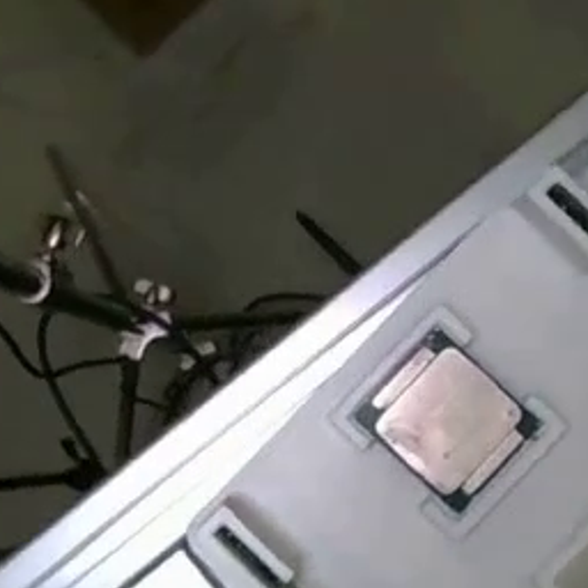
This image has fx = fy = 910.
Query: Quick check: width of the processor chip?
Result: I'd estimate 5.0 centimetres.
